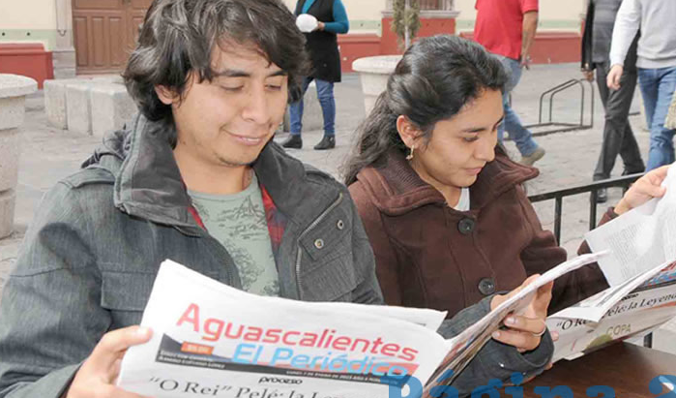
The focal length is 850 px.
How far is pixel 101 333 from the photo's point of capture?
114cm

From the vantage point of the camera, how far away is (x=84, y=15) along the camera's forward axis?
11136mm

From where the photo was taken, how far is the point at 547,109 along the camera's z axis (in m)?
9.94

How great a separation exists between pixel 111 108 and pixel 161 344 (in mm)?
6756

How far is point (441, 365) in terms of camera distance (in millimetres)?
1068

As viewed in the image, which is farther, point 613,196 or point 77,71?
point 77,71

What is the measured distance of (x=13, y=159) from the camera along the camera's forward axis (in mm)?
4384

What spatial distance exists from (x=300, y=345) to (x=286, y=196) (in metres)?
0.48

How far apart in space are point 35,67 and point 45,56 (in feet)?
0.64

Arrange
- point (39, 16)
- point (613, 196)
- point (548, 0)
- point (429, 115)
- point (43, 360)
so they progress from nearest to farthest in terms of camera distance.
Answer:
1. point (43, 360)
2. point (429, 115)
3. point (613, 196)
4. point (39, 16)
5. point (548, 0)

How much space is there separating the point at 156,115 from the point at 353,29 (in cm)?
1229

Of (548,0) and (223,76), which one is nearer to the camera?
(223,76)

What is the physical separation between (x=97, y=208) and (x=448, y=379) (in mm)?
533

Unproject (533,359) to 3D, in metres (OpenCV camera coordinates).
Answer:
(0.31, 0.25, 1.34)

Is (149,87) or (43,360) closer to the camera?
(43,360)

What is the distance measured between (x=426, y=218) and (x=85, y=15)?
10288 mm

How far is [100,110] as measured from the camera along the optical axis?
24.5ft

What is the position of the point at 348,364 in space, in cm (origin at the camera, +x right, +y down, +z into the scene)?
(1, 18, 94)

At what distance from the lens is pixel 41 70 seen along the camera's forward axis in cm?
1025

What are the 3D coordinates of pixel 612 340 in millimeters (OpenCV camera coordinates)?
(481, 247, 1491)

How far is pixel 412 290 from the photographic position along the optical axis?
178 cm

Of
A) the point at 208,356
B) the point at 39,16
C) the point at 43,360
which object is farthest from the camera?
the point at 39,16

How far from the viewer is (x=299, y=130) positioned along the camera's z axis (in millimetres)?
7107
